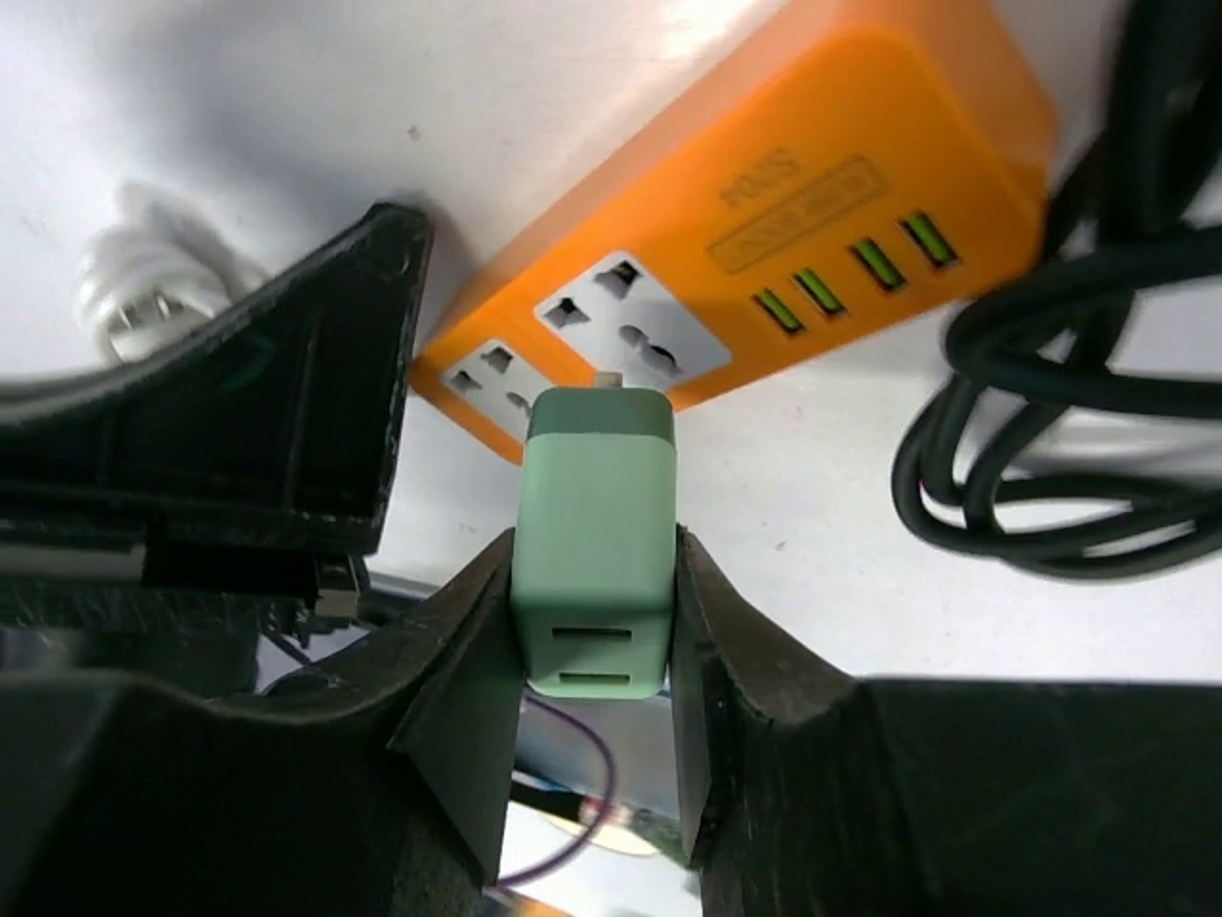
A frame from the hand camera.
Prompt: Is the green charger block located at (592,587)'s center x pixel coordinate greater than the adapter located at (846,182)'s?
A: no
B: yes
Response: A

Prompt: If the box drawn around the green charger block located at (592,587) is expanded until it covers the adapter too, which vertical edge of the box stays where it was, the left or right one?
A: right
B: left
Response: B

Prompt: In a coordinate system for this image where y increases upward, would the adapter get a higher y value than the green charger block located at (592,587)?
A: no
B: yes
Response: B

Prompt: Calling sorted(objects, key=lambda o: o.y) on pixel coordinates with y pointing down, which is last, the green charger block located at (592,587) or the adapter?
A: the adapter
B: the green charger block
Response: B

